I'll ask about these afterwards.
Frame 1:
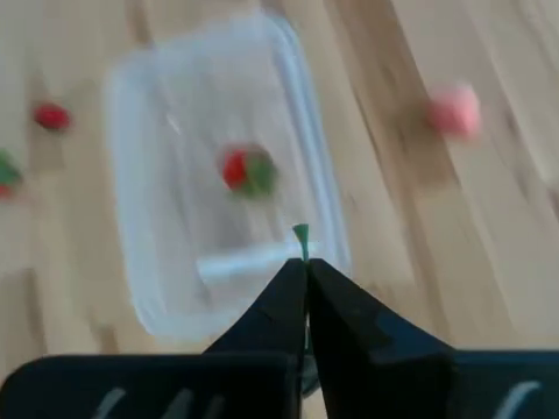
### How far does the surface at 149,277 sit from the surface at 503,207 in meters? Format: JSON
{"estimate_m": 0.217}

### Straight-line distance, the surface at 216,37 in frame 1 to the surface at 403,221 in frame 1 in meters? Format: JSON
{"estimate_m": 0.162}

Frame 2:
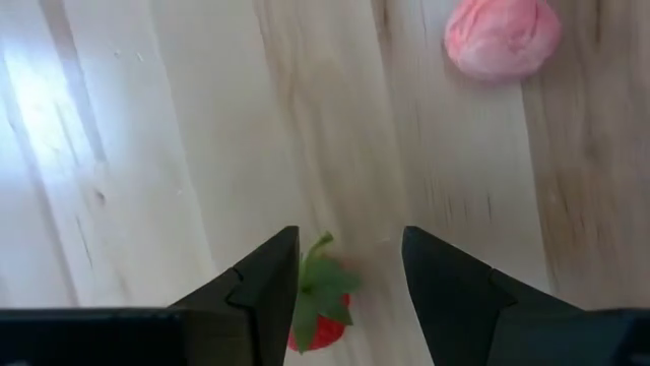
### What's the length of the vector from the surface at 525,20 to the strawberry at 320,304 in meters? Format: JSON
{"estimate_m": 0.116}

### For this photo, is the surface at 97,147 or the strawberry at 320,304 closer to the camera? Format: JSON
{"estimate": "strawberry at 320,304"}

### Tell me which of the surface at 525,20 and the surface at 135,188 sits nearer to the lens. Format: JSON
{"estimate": "surface at 525,20"}

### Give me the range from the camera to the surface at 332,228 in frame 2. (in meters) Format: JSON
{"estimate_m": 0.136}

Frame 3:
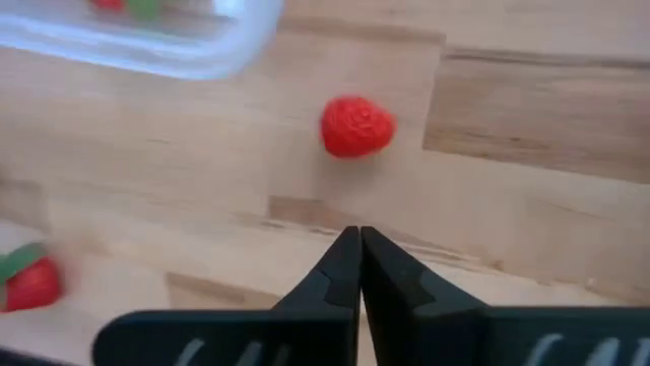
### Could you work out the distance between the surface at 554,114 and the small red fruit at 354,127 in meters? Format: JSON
{"estimate_m": 0.075}

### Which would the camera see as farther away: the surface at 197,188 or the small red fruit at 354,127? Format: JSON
{"estimate": "surface at 197,188"}

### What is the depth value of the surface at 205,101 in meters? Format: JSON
{"estimate_m": 0.145}

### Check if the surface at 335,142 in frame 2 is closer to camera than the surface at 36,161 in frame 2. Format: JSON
{"estimate": true}

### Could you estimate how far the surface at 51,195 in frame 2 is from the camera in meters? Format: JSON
{"estimate_m": 0.169}

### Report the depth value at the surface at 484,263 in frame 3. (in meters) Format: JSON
{"estimate_m": 0.148}

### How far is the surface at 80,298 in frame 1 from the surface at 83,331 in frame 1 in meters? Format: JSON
{"estimate_m": 0.023}

